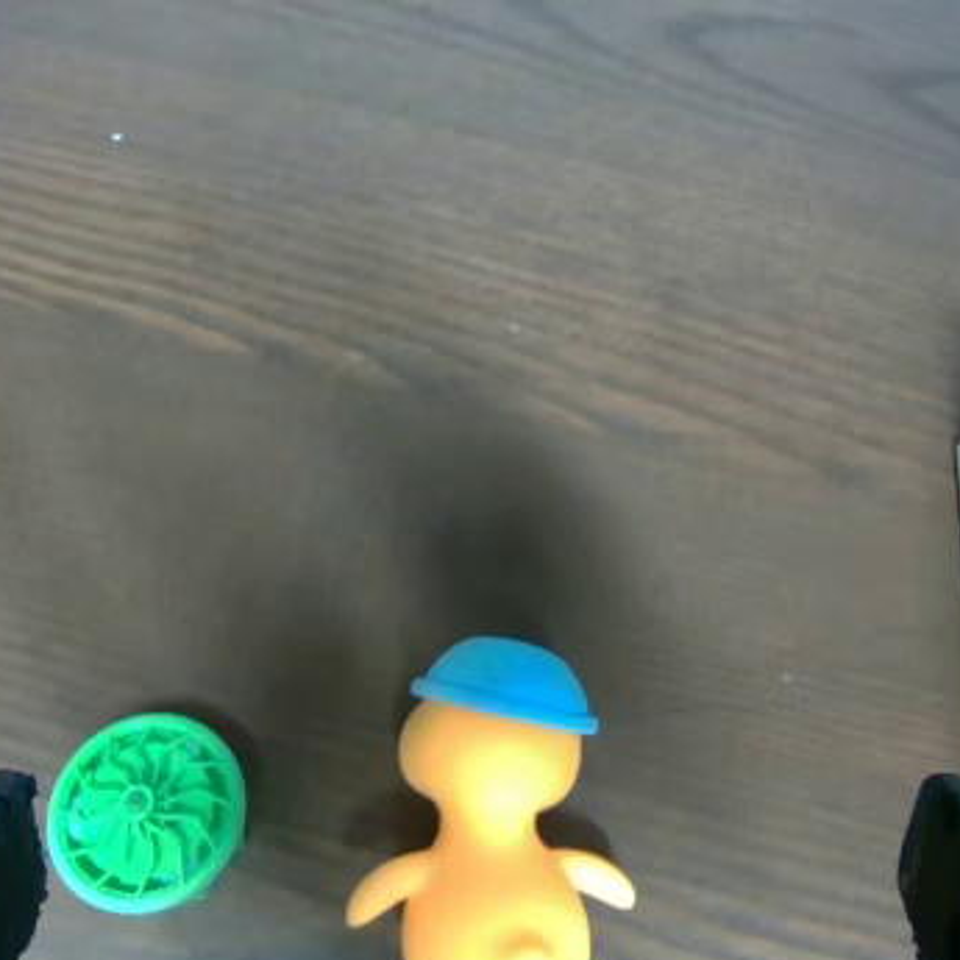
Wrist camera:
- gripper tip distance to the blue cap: 0.16 meters
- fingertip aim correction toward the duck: right 0.01 meters, down 0.12 meters
